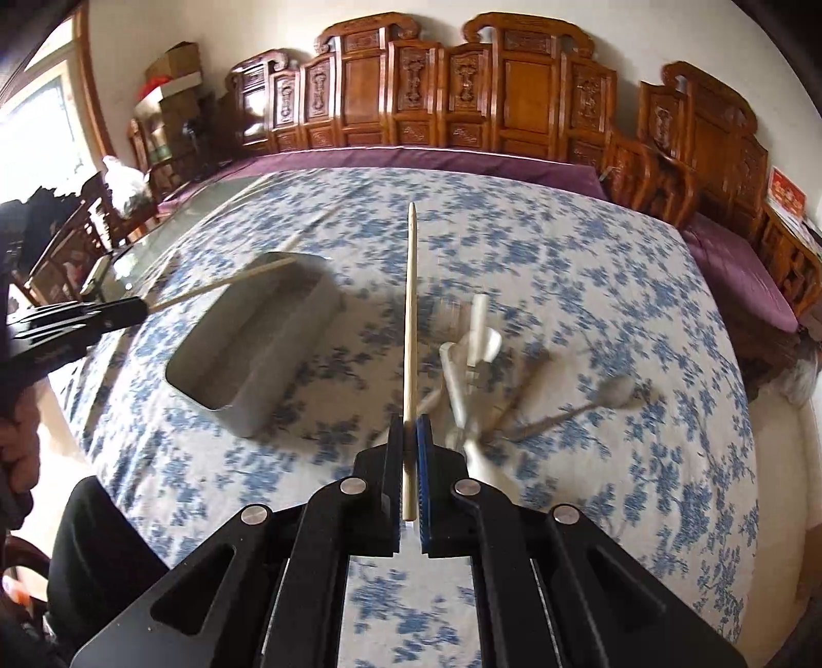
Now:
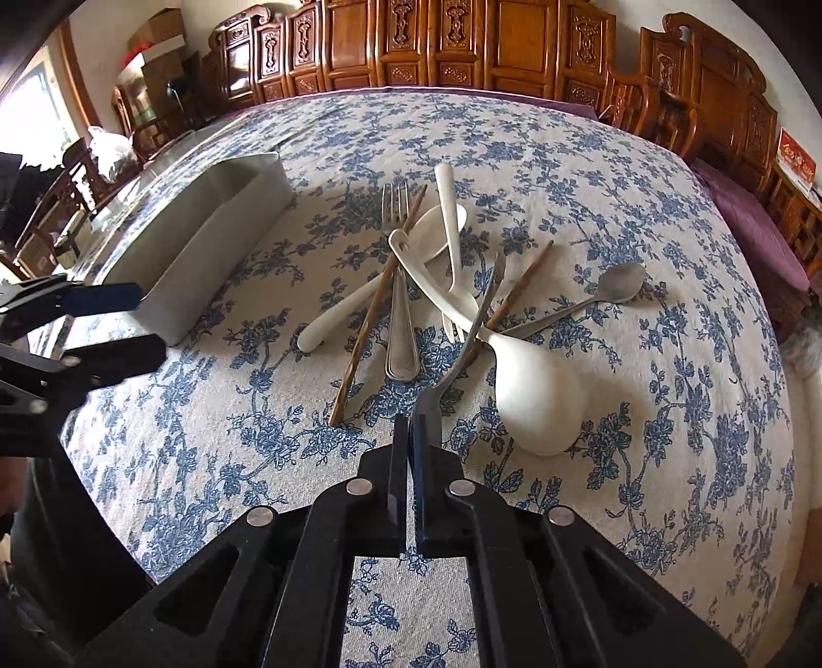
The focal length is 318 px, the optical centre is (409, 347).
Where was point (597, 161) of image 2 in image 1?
[601, 254]
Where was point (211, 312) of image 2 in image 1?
[283, 410]
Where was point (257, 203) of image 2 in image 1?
[316, 310]
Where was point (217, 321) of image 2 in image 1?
[291, 420]
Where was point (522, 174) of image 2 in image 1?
[538, 280]
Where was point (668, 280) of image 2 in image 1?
[653, 376]
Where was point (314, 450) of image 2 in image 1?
hidden
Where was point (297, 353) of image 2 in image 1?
hidden
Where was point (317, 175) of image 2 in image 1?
[359, 275]
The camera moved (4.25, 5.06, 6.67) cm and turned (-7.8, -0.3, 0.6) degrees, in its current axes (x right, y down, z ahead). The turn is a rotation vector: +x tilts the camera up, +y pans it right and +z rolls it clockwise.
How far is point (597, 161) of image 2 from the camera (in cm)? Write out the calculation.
Same point in image 1: (601, 254)
Lens distortion: too large to triangulate
Estimated depth ≈ 31.4 cm
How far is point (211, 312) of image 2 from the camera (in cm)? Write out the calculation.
Same point in image 1: (283, 410)
Lens distortion: too large to triangulate
Estimated depth ≈ 22.1 cm
